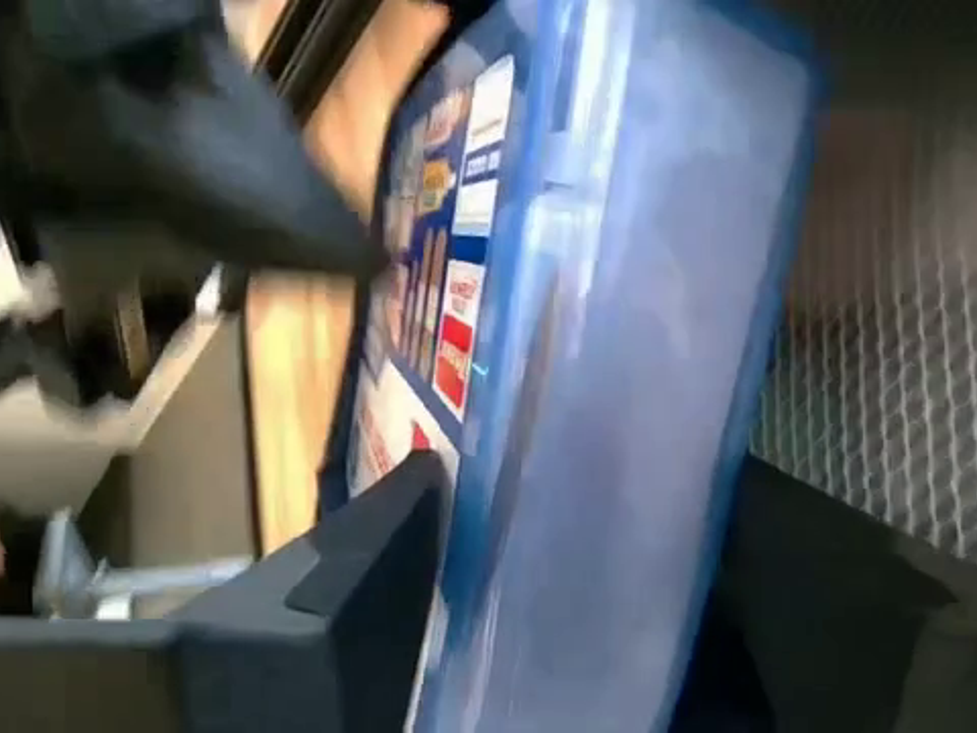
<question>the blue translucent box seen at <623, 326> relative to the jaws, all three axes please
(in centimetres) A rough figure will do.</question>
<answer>0 cm to the right, 3 cm up and 2 cm back</answer>
